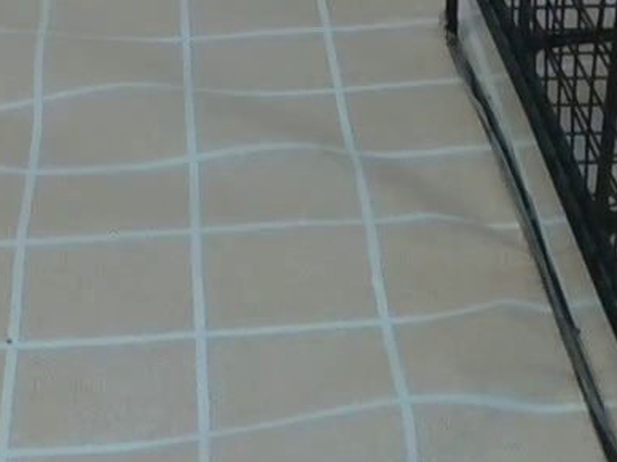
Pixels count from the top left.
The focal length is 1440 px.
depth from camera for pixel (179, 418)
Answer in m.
0.342 metres.

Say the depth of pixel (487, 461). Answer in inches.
12.9 inches.

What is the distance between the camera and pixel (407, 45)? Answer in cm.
48.8 centimetres.

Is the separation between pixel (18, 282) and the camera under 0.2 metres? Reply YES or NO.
NO.

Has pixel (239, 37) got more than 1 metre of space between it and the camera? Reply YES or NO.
NO.

